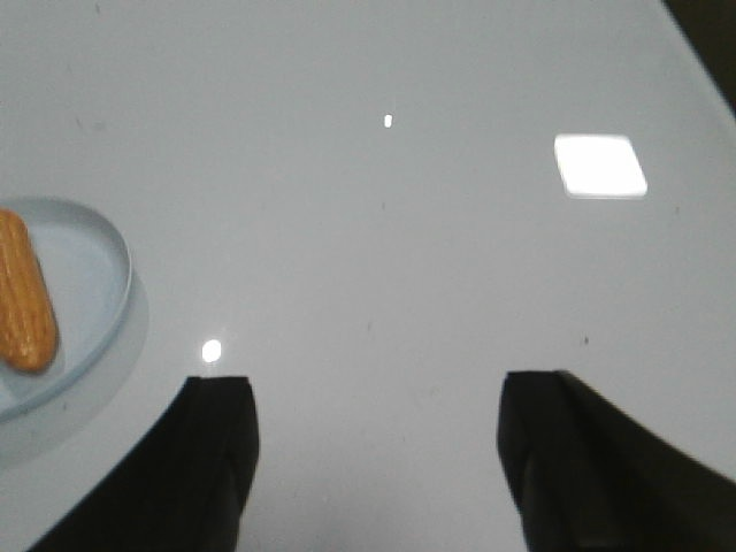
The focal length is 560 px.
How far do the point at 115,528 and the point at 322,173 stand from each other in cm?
44.0

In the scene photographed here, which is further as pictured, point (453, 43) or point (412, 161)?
point (453, 43)

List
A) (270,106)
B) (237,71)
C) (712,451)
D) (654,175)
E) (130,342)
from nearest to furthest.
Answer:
1. (712,451)
2. (130,342)
3. (654,175)
4. (270,106)
5. (237,71)

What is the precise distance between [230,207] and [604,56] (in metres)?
0.446

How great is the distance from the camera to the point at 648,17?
2.247 feet

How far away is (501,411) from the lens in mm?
110

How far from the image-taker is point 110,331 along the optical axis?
0.379 m

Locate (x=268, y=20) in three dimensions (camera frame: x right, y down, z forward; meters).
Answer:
(-0.111, -0.283, 0.665)

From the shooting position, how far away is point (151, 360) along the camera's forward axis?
375 millimetres

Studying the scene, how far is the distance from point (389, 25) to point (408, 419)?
48.6cm

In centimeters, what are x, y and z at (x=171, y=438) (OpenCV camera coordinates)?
(-3.1, 2.8, 9.2)

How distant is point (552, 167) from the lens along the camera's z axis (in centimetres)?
50.8

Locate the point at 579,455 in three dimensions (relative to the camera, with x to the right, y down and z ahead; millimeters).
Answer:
(33, 30, 88)

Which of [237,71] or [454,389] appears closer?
[454,389]

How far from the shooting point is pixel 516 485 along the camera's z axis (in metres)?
0.099

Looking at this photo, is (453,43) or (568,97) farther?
(453,43)

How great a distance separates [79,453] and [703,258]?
1.496 feet

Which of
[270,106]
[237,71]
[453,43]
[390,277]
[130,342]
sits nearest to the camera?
[130,342]

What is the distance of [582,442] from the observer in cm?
9.0

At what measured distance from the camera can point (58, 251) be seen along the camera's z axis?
43.5cm

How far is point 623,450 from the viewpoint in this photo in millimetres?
83

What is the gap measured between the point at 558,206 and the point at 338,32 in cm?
33.9

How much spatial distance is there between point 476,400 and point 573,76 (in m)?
0.402
